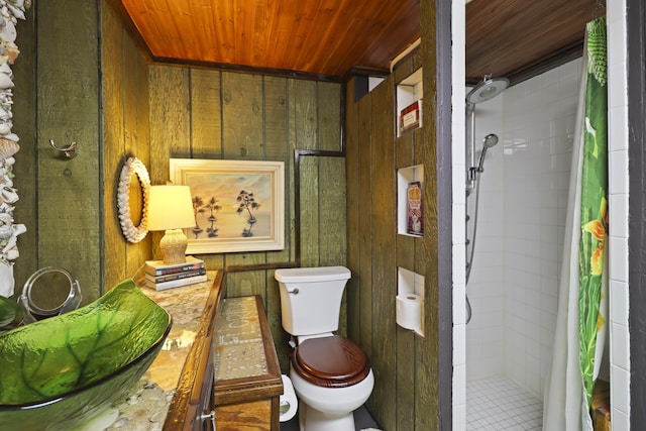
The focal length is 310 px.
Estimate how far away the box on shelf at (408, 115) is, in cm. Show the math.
Edges: (420, 100), (400, 135)
Actual size ≈ 19.4 cm
Apparent size = √((420 − 400)² + (135 − 100)²) = 40 px
Depth = focal length × actual size ÷ apparent size = 310 × 19.4 ÷ 40 = 150.3 cm
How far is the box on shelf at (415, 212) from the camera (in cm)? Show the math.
Edges: (414, 181), (415, 235)
Actual size ≈ 26.5 cm
Apparent size = √((415 − 414)² + (235 − 181)²) = 54 px
Depth = focal length × actual size ÷ apparent size = 310 × 26.5 ÷ 54 = 152.1 cm
